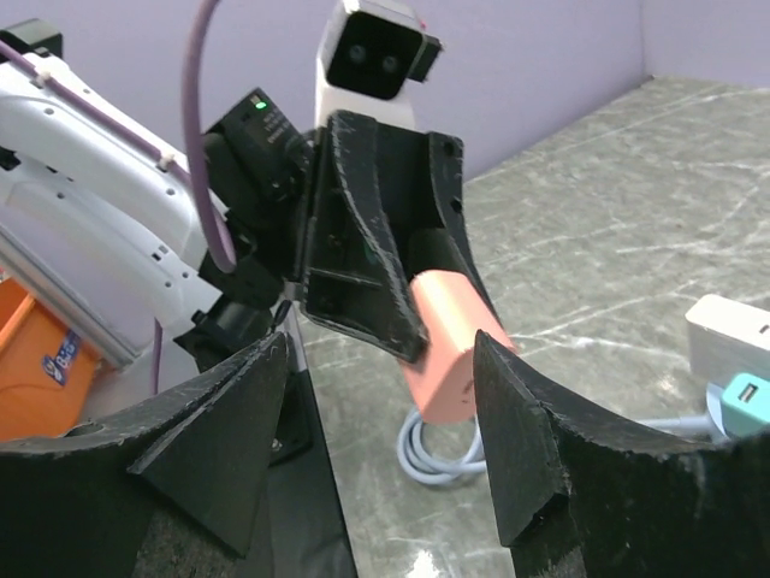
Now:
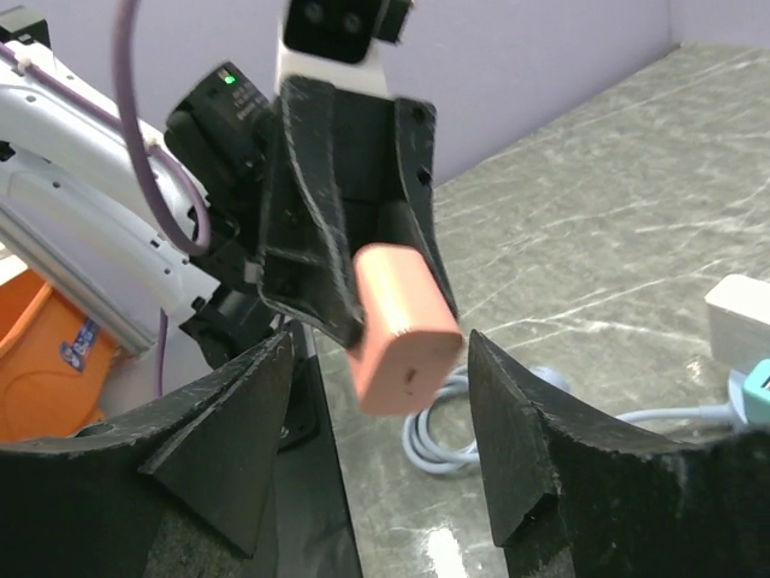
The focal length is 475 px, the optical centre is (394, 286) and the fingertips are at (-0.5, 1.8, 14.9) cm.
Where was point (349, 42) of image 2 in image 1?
[383, 80]
